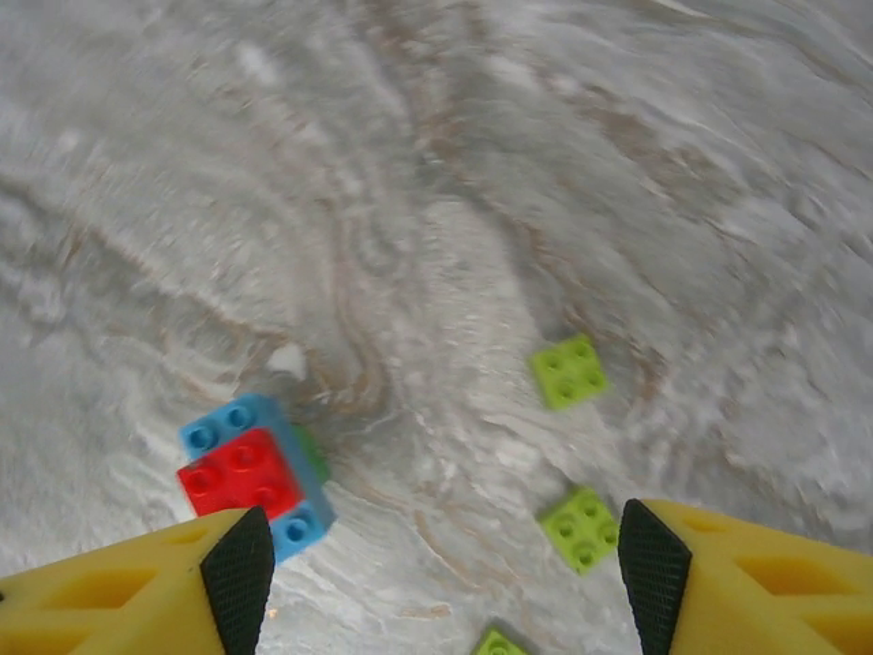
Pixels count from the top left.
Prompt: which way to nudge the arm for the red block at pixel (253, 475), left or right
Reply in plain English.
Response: Aligning the TCP with the red block at pixel (253, 475) requires a shift to the left.

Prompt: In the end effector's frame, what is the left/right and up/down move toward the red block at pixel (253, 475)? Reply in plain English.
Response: The in-plane displacement from the gripper axis to the red block at pixel (253, 475) amounts to 66 mm left and 54 mm down.

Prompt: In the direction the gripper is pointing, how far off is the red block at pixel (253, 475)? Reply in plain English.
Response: In the gripper's forward direction, the gap from the tips to the red block at pixel (253, 475) measures 77 mm.

